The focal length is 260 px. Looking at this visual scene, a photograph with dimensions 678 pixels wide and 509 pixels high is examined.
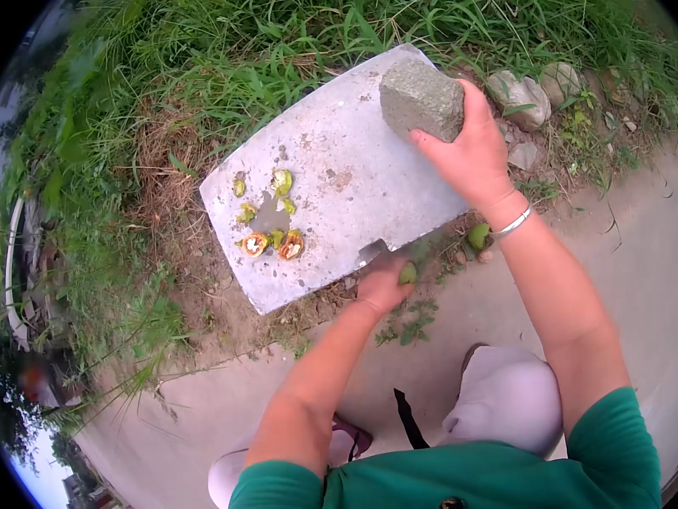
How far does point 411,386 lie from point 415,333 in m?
0.151

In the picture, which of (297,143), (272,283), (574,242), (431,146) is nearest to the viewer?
(431,146)

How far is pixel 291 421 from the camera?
0.227 m

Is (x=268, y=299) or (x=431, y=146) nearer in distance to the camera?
(x=431, y=146)

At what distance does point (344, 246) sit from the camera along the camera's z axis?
343mm

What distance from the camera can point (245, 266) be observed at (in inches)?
15.45

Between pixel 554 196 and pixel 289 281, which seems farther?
pixel 554 196

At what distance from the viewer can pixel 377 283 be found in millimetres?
418

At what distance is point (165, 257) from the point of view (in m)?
0.671

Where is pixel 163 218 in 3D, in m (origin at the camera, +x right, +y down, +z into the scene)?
(-0.541, -0.112, 0.662)

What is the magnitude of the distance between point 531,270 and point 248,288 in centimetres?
38.9

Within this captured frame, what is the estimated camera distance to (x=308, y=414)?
250 mm

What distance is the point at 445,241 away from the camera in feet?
1.650

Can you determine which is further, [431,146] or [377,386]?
[377,386]

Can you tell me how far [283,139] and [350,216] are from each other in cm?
15.3

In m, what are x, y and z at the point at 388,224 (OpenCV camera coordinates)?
(0.062, -0.039, 0.323)

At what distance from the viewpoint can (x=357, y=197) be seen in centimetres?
32.8

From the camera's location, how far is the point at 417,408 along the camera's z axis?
0.547 metres

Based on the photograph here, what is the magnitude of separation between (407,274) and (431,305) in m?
0.123

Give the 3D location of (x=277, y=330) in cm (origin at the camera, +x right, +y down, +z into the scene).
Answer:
(-15.9, 19.2, 63.1)

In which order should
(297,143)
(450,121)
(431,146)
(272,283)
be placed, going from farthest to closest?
(272,283) → (297,143) → (431,146) → (450,121)

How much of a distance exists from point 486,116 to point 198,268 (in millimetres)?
744

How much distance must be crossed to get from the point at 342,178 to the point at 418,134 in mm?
125
